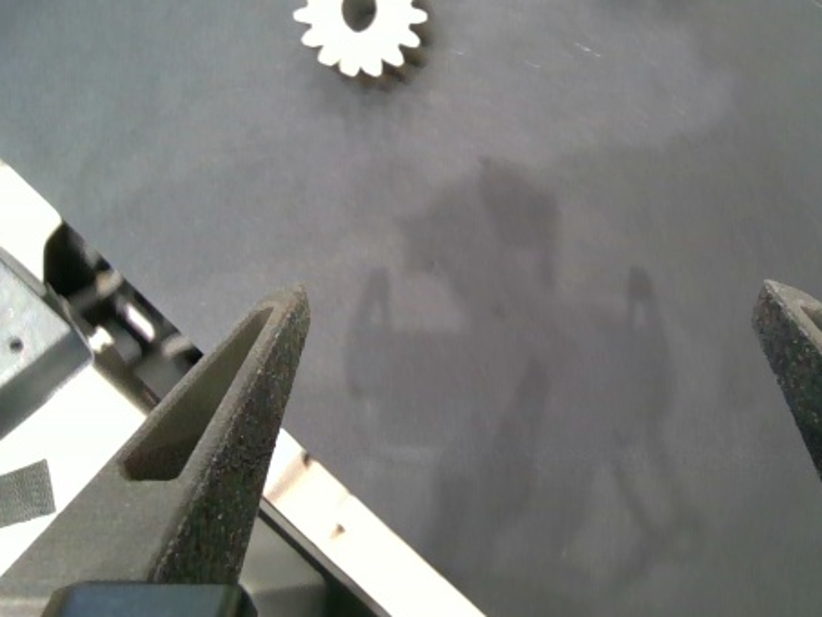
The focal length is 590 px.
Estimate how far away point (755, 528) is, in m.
0.251
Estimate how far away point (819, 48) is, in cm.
21.0
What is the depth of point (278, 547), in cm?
29.3
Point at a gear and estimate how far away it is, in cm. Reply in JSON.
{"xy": [358, 51], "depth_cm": 20.0}
